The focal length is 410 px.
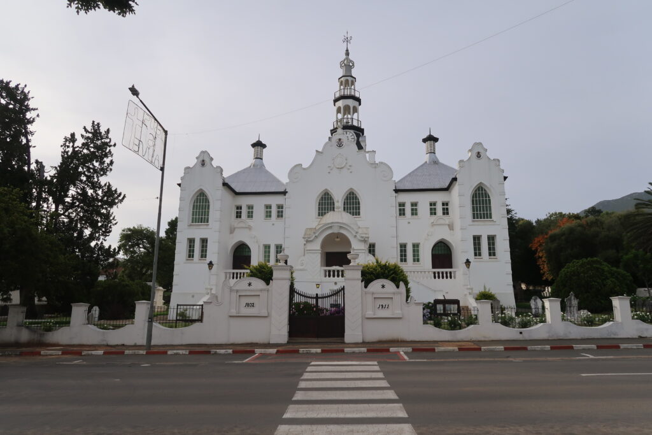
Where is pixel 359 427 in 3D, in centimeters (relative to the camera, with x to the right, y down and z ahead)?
(46, 289, 562)

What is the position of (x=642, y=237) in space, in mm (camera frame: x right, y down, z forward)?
(24981, 1607, 32188)

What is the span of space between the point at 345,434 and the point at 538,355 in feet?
34.2

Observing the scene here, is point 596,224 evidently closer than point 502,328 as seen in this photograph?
No

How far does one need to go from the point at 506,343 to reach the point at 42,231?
21837 millimetres

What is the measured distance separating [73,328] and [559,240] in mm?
43705

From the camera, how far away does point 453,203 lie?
32.1 metres

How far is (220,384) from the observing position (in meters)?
8.84

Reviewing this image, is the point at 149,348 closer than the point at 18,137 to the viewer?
Yes

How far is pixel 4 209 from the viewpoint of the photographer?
1712 centimetres

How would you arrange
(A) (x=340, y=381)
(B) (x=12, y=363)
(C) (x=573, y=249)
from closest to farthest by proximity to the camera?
(A) (x=340, y=381), (B) (x=12, y=363), (C) (x=573, y=249)

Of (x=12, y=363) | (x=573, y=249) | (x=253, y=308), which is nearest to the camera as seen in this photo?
(x=12, y=363)

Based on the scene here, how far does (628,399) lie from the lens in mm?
7047

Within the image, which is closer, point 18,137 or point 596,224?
point 18,137

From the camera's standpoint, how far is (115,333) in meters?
16.9

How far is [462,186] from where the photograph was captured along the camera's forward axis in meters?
30.4

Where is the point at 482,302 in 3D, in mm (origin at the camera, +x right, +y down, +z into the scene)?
(6495, 3505, 16891)

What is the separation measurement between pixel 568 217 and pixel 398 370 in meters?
51.6

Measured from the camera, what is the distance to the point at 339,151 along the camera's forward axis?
33562 mm

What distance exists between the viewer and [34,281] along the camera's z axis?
59.3 ft

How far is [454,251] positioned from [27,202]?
3139cm

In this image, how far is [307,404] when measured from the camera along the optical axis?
6.91 metres

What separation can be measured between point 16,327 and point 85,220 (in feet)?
56.5
